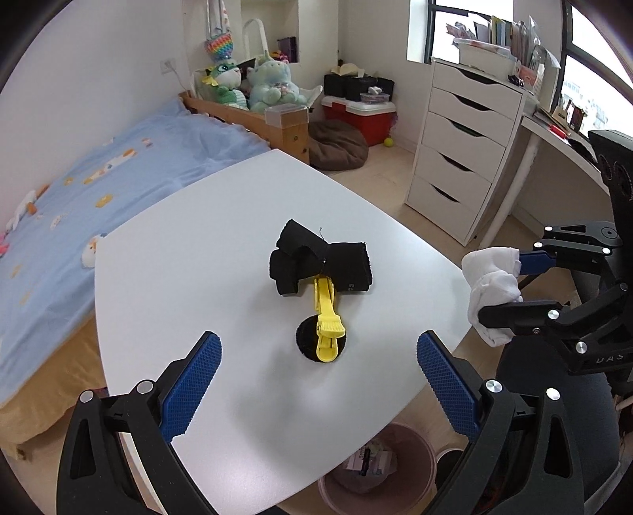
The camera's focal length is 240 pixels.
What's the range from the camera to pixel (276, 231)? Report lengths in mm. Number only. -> 250
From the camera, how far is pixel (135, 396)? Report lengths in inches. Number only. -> 2.2
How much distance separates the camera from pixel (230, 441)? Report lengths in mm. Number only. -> 128
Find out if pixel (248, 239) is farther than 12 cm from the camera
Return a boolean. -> true
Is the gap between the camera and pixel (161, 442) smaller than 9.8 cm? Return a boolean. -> true
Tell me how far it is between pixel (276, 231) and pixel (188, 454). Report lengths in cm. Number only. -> 22.3
